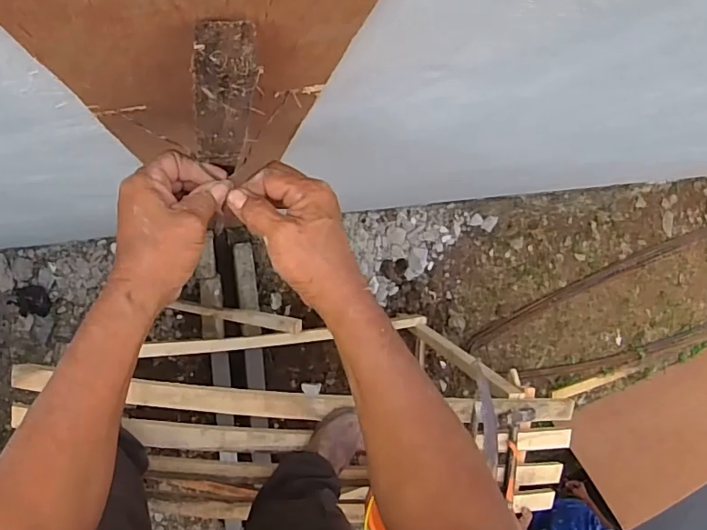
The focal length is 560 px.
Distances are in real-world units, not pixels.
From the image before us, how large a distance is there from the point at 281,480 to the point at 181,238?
0.932m

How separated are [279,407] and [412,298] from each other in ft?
4.944

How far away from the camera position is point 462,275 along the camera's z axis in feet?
9.088

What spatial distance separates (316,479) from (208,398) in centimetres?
30.1

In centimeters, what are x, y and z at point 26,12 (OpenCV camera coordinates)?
(-14.6, -12.0, 21.0)

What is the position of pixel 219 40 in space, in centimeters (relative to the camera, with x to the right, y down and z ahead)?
(-6.6, -11.8, 27.3)

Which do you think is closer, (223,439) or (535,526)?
(223,439)

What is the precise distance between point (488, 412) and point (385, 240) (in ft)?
4.309

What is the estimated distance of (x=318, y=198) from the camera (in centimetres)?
43.6

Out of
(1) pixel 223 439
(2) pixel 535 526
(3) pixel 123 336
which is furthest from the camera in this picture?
(2) pixel 535 526

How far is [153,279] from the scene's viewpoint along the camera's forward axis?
1.253 ft

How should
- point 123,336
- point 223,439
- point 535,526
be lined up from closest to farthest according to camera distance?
1. point 123,336
2. point 223,439
3. point 535,526

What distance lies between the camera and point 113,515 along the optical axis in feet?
2.295

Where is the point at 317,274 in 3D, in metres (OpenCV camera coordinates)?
(-0.027, 0.007, 0.430)

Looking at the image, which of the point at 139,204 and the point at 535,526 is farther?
the point at 535,526

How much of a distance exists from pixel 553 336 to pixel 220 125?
2845mm

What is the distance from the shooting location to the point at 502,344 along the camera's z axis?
112.85 inches

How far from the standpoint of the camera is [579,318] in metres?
2.932

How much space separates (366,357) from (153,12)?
28.4cm

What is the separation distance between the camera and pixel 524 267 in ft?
9.459

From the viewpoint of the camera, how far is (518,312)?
2854 mm

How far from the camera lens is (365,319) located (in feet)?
1.399
